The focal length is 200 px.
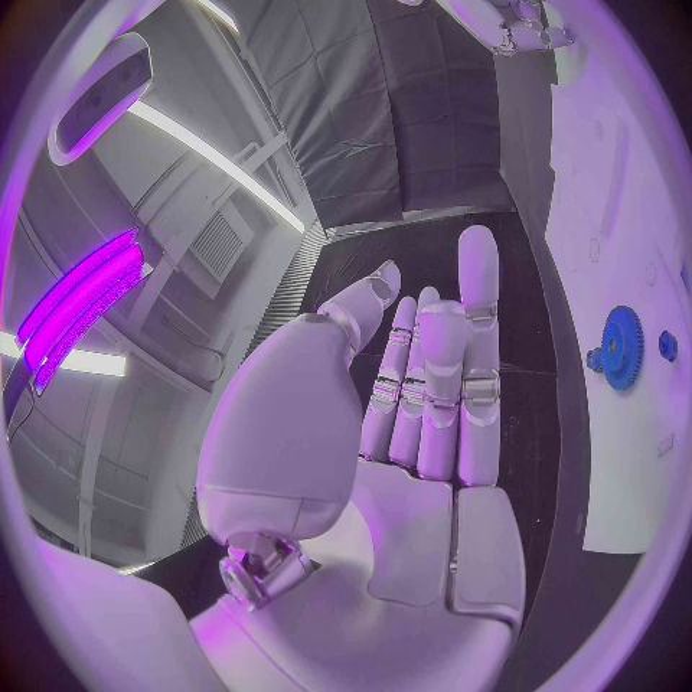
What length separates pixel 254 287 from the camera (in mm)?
1760

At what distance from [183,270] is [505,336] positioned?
2174mm

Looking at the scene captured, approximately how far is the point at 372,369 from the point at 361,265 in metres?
0.532

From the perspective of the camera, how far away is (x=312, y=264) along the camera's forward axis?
4.292 feet

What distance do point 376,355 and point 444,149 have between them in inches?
35.73

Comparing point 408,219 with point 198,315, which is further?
point 198,315

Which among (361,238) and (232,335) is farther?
(232,335)

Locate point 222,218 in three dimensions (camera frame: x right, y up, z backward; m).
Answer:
(-1.181, 0.976, -1.451)

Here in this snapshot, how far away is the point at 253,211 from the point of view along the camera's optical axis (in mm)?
1718

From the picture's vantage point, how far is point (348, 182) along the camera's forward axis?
3.243 feet

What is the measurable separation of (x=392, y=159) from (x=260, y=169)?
1.677 metres

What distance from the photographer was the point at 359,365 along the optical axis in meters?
0.838

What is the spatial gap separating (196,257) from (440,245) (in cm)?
186.3

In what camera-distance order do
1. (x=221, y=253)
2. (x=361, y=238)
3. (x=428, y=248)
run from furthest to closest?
(x=221, y=253) → (x=361, y=238) → (x=428, y=248)

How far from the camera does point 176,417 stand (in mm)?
1169

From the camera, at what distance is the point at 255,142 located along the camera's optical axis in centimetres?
158.4

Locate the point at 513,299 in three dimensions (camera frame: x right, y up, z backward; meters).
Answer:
(0.714, 0.171, -0.657)

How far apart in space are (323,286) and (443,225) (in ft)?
2.505

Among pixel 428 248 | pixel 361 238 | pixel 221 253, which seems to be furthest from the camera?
pixel 221 253

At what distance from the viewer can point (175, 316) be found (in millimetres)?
1241

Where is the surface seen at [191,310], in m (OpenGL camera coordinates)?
(-1.359, 0.261, -1.346)

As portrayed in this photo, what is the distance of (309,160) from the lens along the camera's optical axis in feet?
3.058
